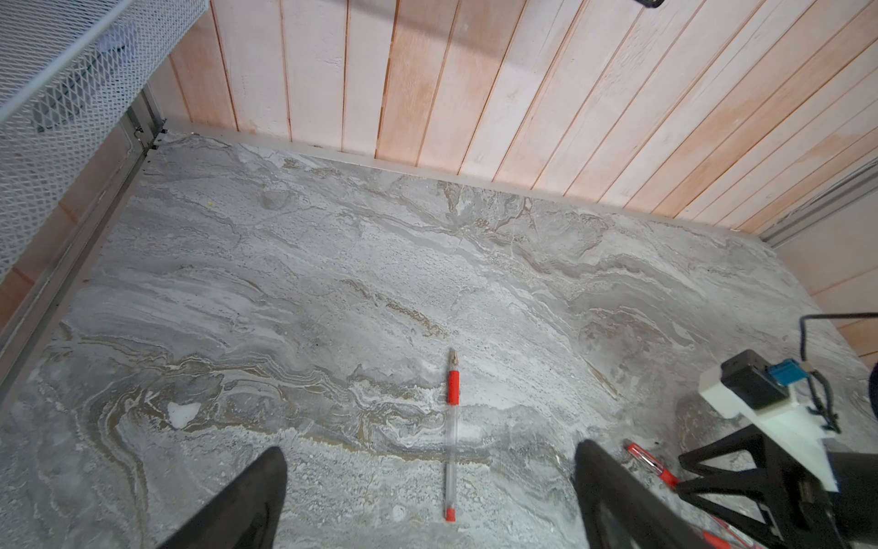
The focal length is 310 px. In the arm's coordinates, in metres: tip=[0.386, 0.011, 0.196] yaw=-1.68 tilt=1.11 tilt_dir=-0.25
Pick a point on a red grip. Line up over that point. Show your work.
Red grip: at (452, 374)
Where the gripper would land: (369, 493)
Gap right in the image ≈ 0.069 m
Gap up in the image ≈ 0.090 m
Image right, in the arm's axes = (cos(yaw), sin(yaw)) = (cos(-1.68), sin(-1.68)) = (-0.109, -0.994)
Image up, in the arm's axes = (-sin(yaw), cos(yaw)) = (0.994, -0.109)
Move = gap right * image right + gap up * image up = 0.069 * (-0.109, -0.994) + 0.090 * (0.994, -0.109) = (0.082, -0.078) m
Goal = tip + move = (0.386, 0.011) + (0.082, -0.078) = (0.468, -0.067) m
Distance to move = sqrt(0.082^2 + (-0.078)^2) = 0.113 m
Already lined up (within 0.02 m)? 0.113 >= 0.02, so no
